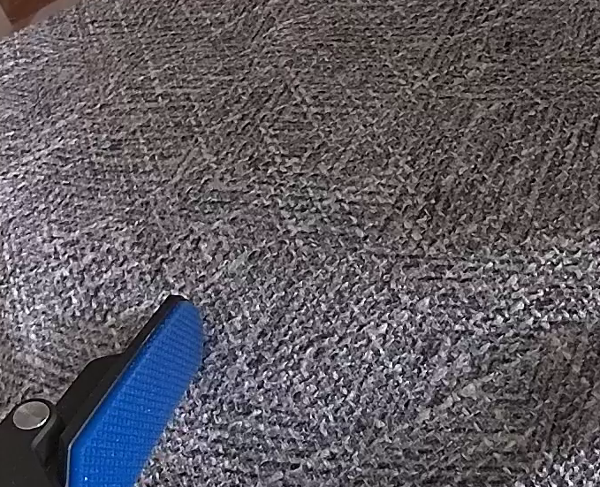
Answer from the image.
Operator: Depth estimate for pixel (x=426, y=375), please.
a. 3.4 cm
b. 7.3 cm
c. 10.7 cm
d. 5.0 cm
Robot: c. 10.7 cm
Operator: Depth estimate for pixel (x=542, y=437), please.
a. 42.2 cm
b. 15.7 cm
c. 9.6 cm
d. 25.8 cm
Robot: c. 9.6 cm
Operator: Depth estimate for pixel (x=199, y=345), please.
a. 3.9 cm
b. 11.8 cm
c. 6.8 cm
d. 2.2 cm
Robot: b. 11.8 cm
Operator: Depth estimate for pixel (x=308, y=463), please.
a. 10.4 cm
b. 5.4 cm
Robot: a. 10.4 cm
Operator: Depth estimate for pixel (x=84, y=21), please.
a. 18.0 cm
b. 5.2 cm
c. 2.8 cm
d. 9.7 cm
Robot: a. 18.0 cm
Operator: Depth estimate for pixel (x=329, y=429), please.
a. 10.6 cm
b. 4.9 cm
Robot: a. 10.6 cm
